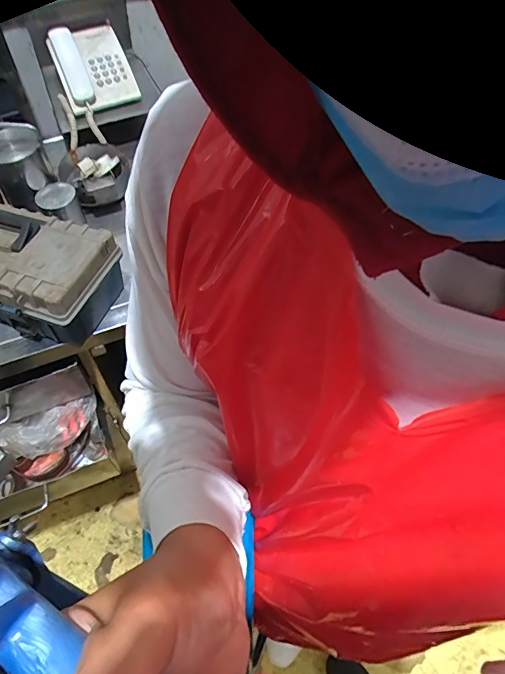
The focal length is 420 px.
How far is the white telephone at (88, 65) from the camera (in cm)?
88.1
